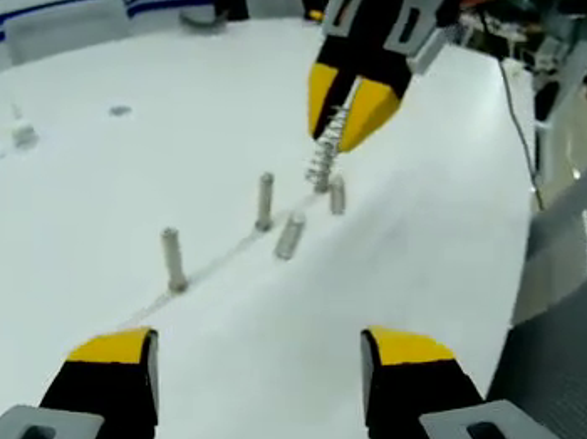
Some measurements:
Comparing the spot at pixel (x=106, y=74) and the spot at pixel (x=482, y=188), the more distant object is the spot at pixel (x=106, y=74).
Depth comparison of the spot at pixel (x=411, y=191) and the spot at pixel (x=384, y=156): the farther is the spot at pixel (x=384, y=156).
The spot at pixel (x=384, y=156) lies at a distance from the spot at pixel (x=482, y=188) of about 14.4 cm.
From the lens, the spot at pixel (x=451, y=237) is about 35.1 cm away.
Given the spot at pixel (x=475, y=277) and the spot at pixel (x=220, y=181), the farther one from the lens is the spot at pixel (x=220, y=181).
